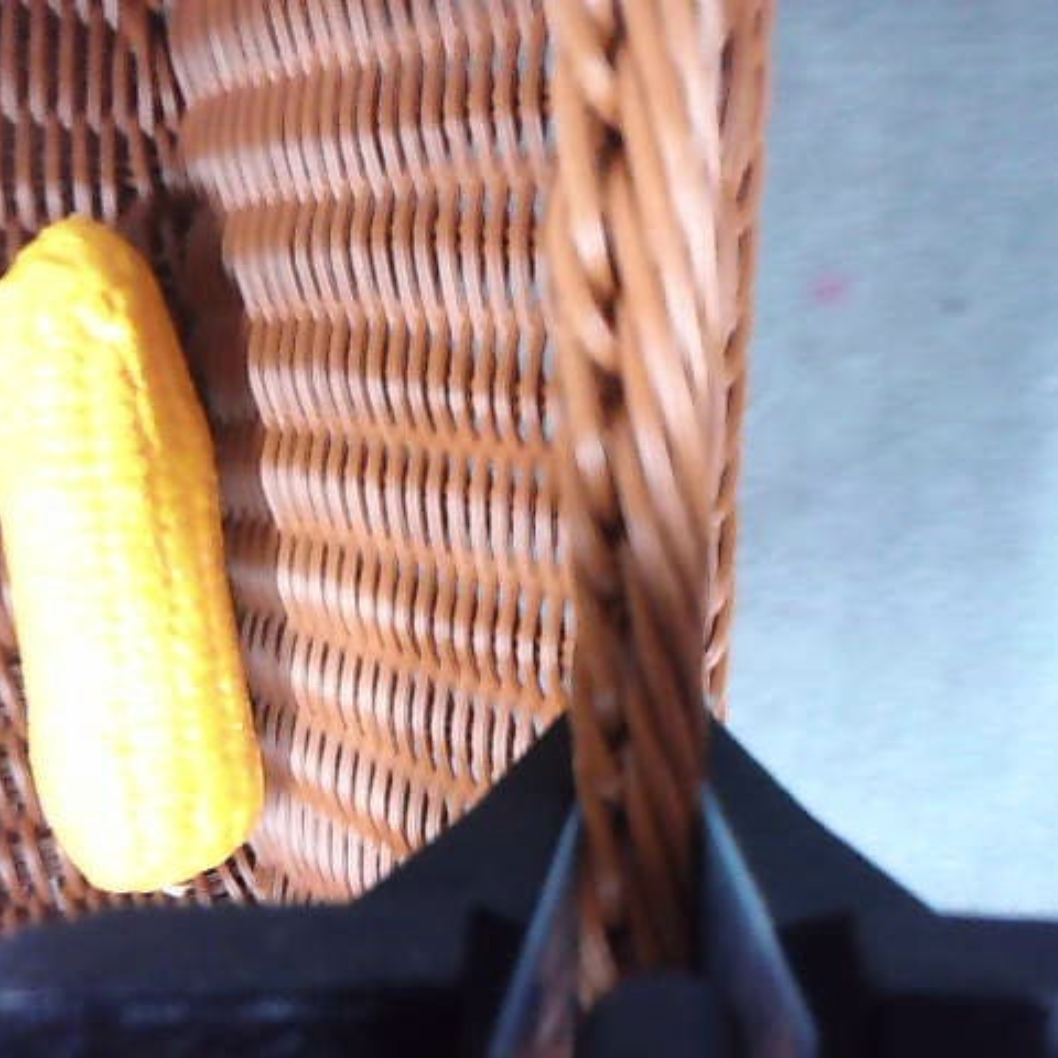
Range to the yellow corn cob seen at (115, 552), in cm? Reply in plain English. Measured from the camera, the yellow corn cob seen at (115, 552) is 19.4 centimeters away.
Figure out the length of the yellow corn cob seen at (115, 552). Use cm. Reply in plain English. The longest side of the yellow corn cob seen at (115, 552) is approximately 13.4 centimeters.
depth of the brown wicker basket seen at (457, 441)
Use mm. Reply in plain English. In this image, the depth of the brown wicker basket seen at (457, 441) is roughly 178 millimeters.
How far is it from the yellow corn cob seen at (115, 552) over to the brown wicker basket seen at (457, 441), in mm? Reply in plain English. The estimated distance from the brown wicker basket seen at (457, 441) to the yellow corn cob seen at (115, 552) is 74 millimeters.
